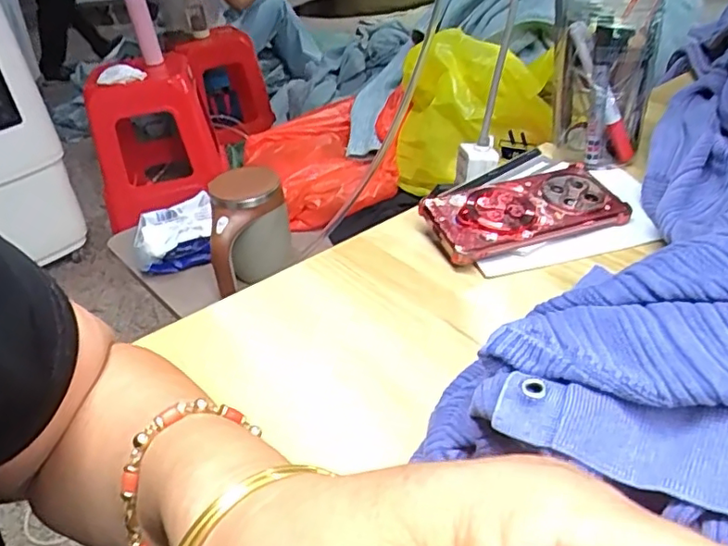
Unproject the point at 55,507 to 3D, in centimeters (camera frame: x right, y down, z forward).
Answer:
(-12.5, 9.5, 24.0)

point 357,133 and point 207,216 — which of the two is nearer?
point 207,216

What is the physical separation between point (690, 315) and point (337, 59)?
201.1 cm

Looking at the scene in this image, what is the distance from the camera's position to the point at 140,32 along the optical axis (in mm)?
1648

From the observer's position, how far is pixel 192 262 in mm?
819

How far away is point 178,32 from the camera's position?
90.19 inches

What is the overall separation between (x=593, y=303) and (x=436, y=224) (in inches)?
9.26

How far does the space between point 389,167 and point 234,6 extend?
78.56 inches

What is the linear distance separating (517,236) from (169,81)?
1503 mm

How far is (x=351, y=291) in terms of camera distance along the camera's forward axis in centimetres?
47.0

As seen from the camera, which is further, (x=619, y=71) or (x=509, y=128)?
(x=509, y=128)

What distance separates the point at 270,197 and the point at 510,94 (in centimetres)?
31.2

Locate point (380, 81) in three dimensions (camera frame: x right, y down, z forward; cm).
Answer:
(2.9, -33.7, 104.6)

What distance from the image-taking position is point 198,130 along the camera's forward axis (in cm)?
173.1

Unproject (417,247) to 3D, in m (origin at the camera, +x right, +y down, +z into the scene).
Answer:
(0.045, -0.022, 0.505)

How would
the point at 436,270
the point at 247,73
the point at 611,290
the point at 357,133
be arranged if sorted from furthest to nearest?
1. the point at 247,73
2. the point at 357,133
3. the point at 436,270
4. the point at 611,290

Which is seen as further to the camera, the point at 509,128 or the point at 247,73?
the point at 247,73

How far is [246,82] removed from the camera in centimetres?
219.2

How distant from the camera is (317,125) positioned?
972mm

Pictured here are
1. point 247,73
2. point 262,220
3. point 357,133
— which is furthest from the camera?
point 247,73

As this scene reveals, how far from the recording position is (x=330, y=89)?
81.94 inches

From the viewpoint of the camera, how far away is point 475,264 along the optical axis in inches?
18.52

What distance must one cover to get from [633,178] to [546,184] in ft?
0.364
